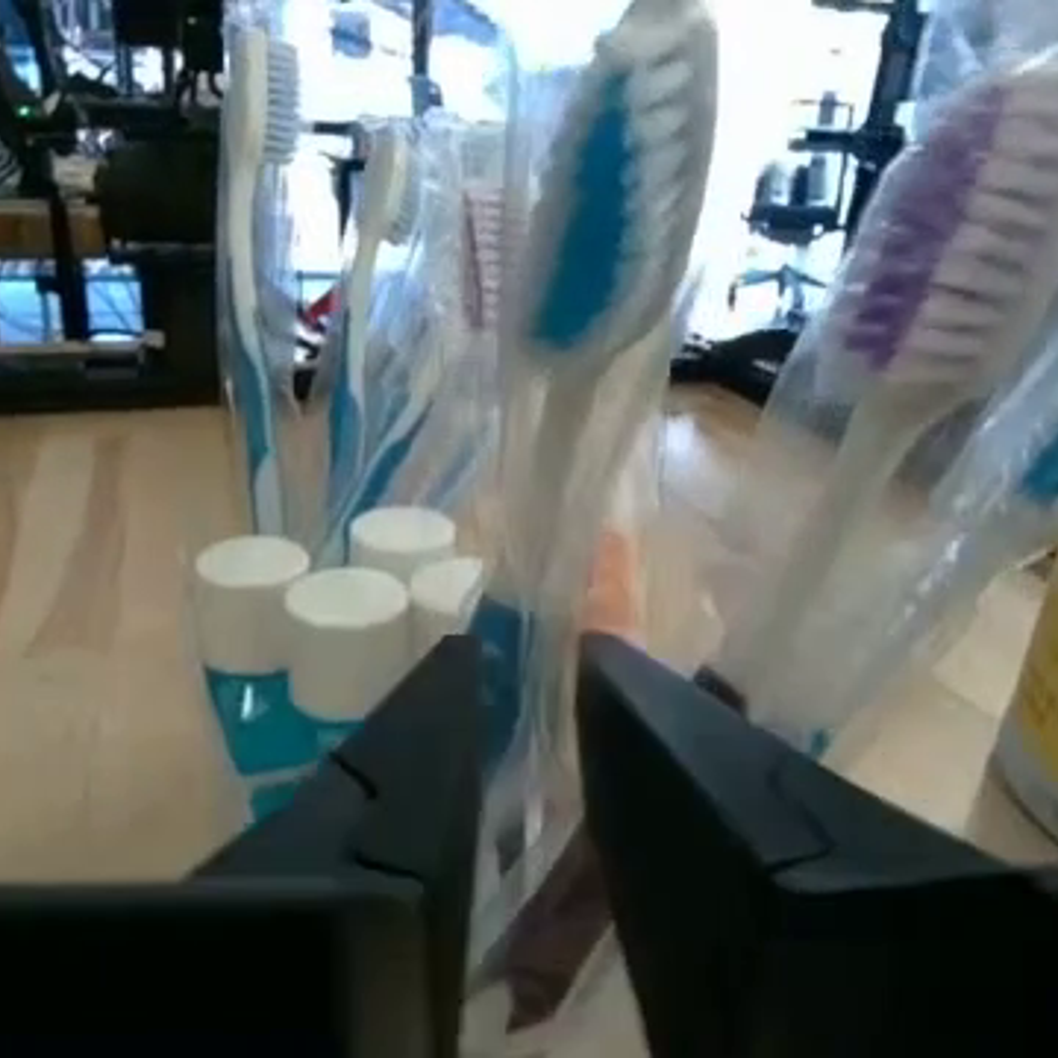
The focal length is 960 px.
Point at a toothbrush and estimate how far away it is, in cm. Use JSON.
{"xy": [997, 189], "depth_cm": 8.5}
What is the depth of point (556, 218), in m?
0.084
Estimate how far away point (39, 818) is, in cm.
25.4
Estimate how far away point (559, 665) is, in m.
0.113
